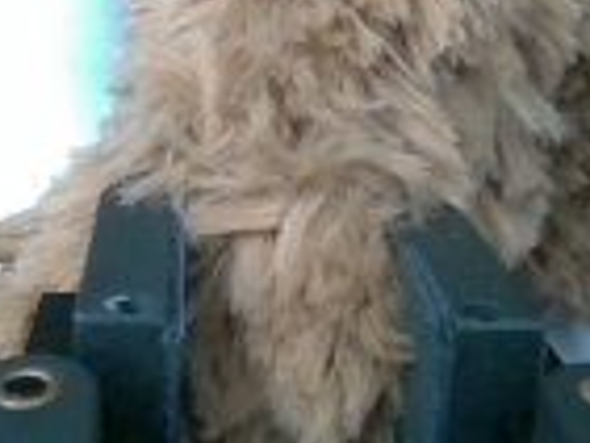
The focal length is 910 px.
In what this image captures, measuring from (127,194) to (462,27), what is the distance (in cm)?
3.8

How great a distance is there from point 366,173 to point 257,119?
0.01 metres

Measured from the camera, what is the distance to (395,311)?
0.09 metres

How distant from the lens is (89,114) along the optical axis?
0.676ft

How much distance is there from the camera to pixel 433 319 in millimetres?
77

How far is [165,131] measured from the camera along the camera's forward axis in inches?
3.55

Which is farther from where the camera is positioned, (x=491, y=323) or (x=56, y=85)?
(x=56, y=85)

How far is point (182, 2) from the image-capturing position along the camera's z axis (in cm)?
9.3

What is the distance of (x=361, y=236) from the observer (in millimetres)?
87

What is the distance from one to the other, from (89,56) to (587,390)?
168mm

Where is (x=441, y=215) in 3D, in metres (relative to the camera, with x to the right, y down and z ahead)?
(0.014, -0.001, 0.091)

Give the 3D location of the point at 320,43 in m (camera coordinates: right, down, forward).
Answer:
(0.002, -0.018, 0.090)

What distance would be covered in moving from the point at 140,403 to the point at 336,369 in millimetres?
19

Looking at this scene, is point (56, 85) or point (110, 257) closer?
point (110, 257)

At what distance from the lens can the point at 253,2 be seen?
92 mm

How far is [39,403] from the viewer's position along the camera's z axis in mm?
64

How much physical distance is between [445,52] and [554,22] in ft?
0.05

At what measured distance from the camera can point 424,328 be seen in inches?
3.08

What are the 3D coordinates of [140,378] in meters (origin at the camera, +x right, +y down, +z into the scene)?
(-0.012, 0.012, 0.072)

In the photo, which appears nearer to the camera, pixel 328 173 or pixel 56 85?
pixel 328 173
